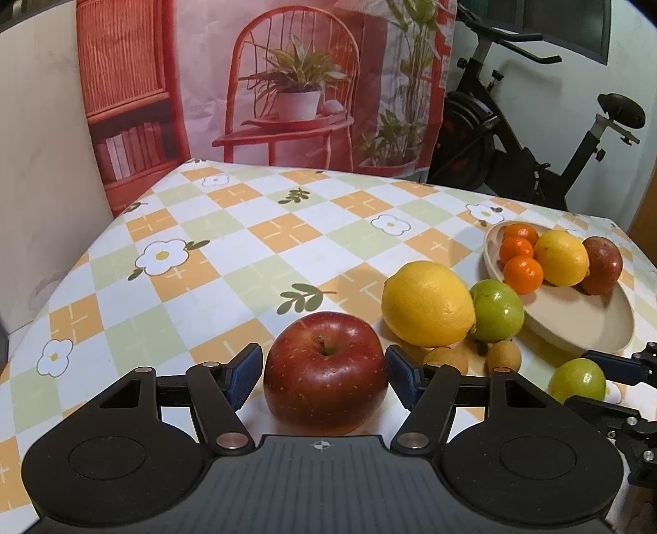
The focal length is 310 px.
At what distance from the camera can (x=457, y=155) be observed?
120.3cm

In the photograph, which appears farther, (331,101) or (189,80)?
(331,101)

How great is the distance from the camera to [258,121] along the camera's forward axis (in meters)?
0.699

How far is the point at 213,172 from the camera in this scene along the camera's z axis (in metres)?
0.424

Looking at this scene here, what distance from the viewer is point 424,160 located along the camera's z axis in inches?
48.15

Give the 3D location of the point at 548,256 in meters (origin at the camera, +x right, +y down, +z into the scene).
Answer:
(0.214, -0.019, 0.234)

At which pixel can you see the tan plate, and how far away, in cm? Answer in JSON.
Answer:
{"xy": [575, 316], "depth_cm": 22.2}

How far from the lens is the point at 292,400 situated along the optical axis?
0.116 meters

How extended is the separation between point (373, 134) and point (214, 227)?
0.841 meters

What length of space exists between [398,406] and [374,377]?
65 mm

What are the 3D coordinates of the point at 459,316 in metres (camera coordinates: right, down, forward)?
(0.084, 0.024, 0.174)

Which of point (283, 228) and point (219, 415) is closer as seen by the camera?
point (219, 415)

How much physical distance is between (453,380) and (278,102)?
790 millimetres

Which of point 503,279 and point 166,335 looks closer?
point 166,335

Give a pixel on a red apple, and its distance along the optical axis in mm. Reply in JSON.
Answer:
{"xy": [325, 372], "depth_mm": 117}

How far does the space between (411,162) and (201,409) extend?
1261mm

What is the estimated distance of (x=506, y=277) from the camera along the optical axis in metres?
0.240

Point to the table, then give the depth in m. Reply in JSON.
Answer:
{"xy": [230, 230], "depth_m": 0.303}

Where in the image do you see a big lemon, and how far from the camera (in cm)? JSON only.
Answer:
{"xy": [427, 304], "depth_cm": 17.5}

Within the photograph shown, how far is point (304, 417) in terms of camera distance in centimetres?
11.5

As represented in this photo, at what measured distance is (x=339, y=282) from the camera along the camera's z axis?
0.252 meters
